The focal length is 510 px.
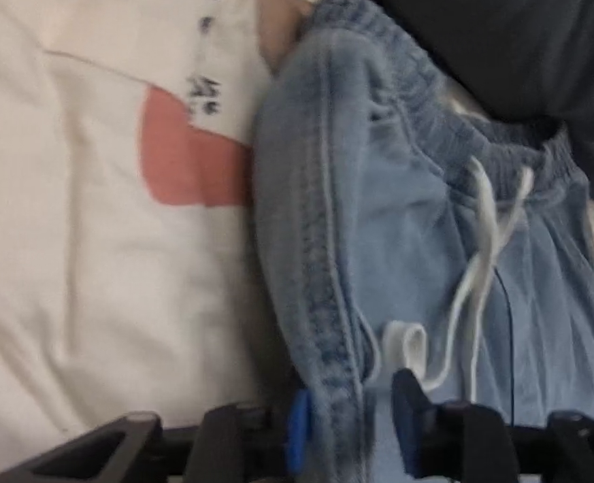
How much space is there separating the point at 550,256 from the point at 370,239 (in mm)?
243

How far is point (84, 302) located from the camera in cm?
13.4

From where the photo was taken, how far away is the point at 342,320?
0.138 meters

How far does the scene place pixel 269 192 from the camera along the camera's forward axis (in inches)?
6.70

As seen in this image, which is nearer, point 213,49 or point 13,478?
point 13,478

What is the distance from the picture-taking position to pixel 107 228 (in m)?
0.142

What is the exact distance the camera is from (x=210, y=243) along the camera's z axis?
6.75 inches

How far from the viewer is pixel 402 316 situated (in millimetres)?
235

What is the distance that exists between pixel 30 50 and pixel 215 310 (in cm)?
10.4

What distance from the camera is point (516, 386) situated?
0.303m

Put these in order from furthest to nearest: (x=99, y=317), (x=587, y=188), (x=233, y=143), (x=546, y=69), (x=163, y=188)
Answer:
(x=587, y=188), (x=546, y=69), (x=233, y=143), (x=163, y=188), (x=99, y=317)

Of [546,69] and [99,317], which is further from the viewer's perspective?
[546,69]

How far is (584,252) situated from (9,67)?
483 mm

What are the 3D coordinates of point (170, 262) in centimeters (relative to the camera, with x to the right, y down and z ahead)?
(-4.1, 0.7, 15.7)

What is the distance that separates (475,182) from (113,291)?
22.3 cm

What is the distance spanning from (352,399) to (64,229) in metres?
0.094

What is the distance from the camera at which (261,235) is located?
16.9 cm

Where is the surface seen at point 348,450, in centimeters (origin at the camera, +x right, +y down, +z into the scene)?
(1.3, 5.8, 12.9)

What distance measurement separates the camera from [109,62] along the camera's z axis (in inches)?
5.73

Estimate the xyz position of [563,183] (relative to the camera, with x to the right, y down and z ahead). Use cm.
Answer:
(23.0, -5.3, 39.0)

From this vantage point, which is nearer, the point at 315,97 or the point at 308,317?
the point at 308,317

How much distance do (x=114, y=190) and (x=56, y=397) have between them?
0.063 m

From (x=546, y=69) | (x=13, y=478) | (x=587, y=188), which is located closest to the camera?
(x=13, y=478)
